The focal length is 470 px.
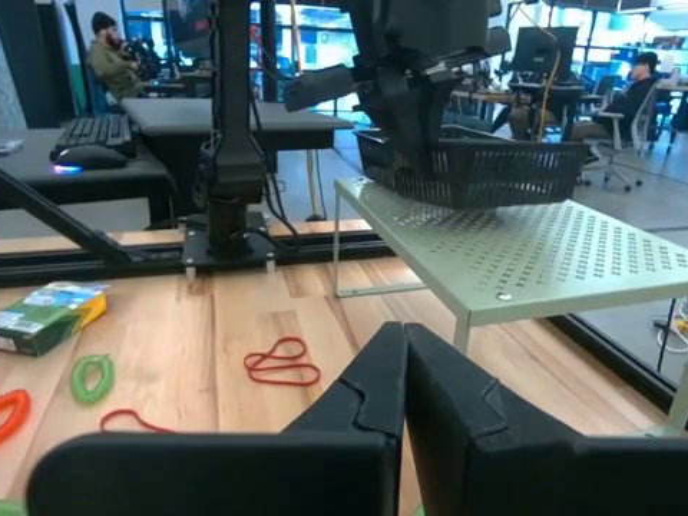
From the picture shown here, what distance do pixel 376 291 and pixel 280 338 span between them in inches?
6.34

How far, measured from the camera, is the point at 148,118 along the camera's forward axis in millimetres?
1015

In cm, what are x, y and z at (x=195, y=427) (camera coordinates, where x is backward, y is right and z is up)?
(-38.3, -12.1, -13.9)

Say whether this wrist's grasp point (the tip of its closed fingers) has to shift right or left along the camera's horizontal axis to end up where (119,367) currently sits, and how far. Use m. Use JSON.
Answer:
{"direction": "left", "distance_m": 0.231}

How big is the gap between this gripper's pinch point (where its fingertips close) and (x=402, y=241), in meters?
0.261

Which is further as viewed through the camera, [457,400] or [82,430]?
[82,430]

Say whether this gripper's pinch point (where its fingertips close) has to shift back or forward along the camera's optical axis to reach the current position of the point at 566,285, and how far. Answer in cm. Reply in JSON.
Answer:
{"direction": "forward", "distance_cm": 18.9}

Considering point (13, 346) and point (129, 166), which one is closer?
point (13, 346)

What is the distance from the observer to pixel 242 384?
0.435 meters

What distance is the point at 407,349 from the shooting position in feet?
0.290

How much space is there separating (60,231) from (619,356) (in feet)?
2.175

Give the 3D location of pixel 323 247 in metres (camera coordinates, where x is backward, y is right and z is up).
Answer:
(-0.710, -0.030, 0.016)

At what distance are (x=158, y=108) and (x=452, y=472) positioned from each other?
1.271 m

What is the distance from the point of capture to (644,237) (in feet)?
1.256

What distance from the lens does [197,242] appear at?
68.7 cm

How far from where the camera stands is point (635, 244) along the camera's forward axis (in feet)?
1.211

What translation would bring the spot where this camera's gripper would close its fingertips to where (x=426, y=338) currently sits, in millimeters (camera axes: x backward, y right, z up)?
(15, 1, 3)

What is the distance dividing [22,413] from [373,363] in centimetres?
42.6

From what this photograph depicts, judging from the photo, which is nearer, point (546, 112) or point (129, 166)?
point (129, 166)

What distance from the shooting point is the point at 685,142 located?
486.2cm

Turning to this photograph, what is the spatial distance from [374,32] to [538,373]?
354 millimetres

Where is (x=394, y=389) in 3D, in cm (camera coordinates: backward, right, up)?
(-7.1, 0.8, -2.0)

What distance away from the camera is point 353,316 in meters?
0.558

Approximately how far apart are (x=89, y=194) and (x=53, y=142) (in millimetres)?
332

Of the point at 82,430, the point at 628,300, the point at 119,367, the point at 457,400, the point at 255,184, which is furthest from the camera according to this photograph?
the point at 255,184

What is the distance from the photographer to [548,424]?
59 mm

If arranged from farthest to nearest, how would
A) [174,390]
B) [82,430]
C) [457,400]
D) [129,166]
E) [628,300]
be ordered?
[129,166] → [174,390] → [82,430] → [628,300] → [457,400]
